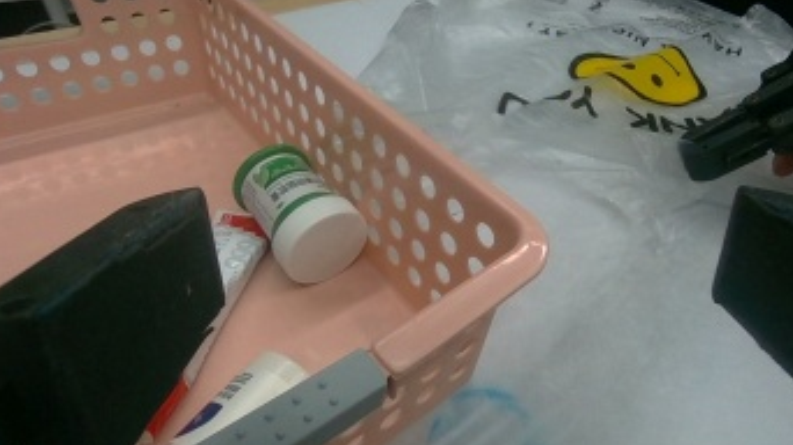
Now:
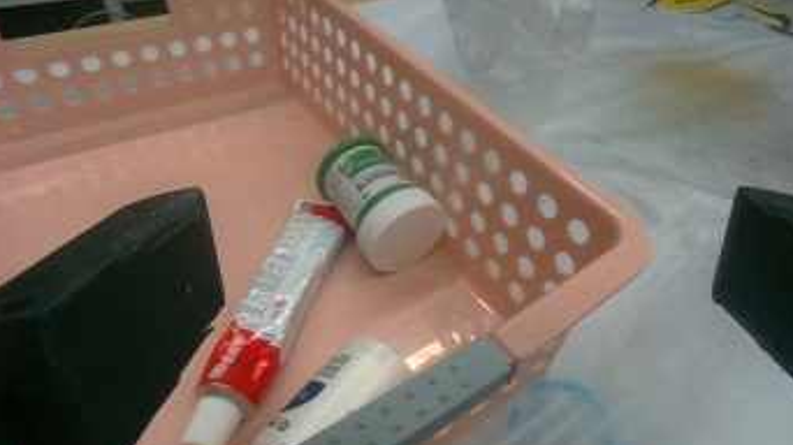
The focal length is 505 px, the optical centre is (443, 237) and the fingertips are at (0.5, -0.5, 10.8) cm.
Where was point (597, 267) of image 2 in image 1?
[494, 271]
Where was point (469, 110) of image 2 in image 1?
[378, 114]
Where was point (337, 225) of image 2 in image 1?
[256, 237]
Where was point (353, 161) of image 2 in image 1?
[268, 170]
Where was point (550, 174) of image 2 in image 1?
[455, 178]
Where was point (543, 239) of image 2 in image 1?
[455, 244]
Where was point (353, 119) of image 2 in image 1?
[276, 127]
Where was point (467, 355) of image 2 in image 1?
[339, 371]
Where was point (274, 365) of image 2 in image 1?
[183, 387]
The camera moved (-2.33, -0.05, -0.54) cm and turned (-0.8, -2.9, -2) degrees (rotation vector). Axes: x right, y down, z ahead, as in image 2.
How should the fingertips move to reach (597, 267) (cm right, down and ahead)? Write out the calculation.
Same point in image 1: (494, 271)
Lens distortion: small
Corrected for the turn = (494, 271) rotated by (0.8, 2.9, 2) degrees = (519, 266)
Shift in x = 519 - 597 = -78 px
Pixels from centre = 519 - 443 = 76 px
Depth = (focal length * move right - pixels from centre * move ahead) / shift = (505 * (-2.33) - 76 * (-0.54)) / (-78) = (-1176.65 - (-41.04)) / (-78) = -1135.61 / (-78) = 14.6 cm
Right of the camera = (x - centre x) * depth / focal length = (597 - 443) * 14.6 / 505 = 4.5 cm
Down from the camera = (y - centre y) * depth / focal length = (267 - 237) * 14.6 / 505 = 0.9 cm
Offset = (right, down, depth) - fingertips = (4.5, 0.9, 14.6) - (0.5, -0.5, 10.8) = (4.0, 1.4, 3.8) cm
Between the fingers? no
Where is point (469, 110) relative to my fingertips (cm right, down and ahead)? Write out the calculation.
Same point in image 1: (378, 114)
Lens distortion: small
Corrected for the turn = (378, 114) rotated by (0.8, 2.9, 2) degrees = (408, 105)
Shift in x = 408 - 469 = -61 px
Pixels from centre = 408 - 443 = -35 px
Depth = (focal length * move right - pixels from centre * move ahead) / shift = (505 * (-2.33) - (-35) * (-0.54)) / (-61) = (-1176.65 - 18.9) / (-61) = -1195.55 / (-61) = 19.6 cm
Right of the camera = (x - centre x) * depth / focal length = (469 - 443) * 19.6 / 505 = 1.0 cm
Down from the camera = (y - centre y) * depth / focal length = (110 - 237) * 19.6 / 505 = -4.9 cm
Offset = (right, down, depth) - fingertips = (1.0, -4.9, 19.6) - (0.5, -0.5, 10.8) = (0.5, -4.4, 8.8) cm
Between the fingers? no
